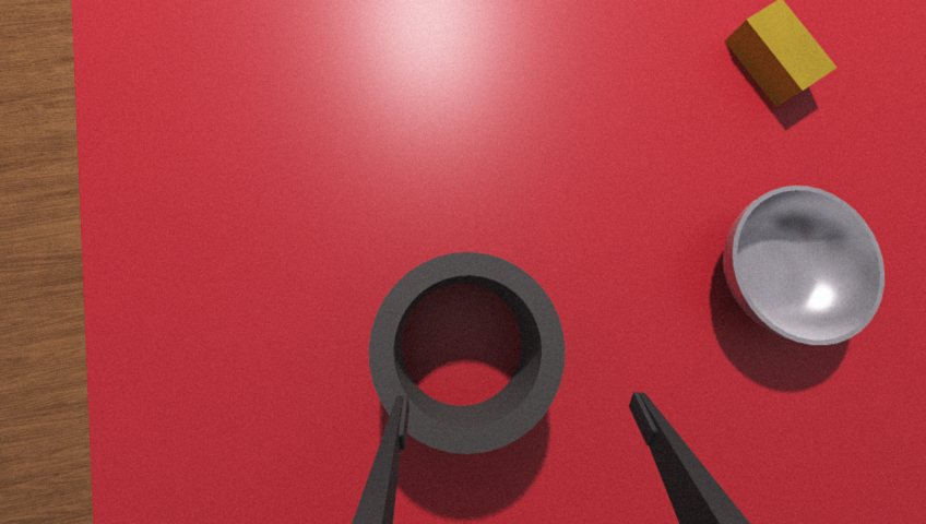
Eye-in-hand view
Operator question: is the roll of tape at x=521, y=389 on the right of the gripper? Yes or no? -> Yes
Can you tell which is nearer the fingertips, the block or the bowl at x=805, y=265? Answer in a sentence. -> Between the block and the bowl, the end effector is closest to the bowl.
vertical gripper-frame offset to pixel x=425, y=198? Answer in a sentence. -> Measured in the wrist cam image, pixel x=425, y=198's vertical distance from the end effector's aim line is 0.9 inches up.
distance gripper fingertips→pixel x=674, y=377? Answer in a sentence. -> From the end effector fingertips to pixel x=674, y=377 it is 6.2 inches.
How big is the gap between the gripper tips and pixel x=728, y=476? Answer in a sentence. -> Distance from the claw tips to pixel x=728, y=476 is estimated at 7.7 inches.
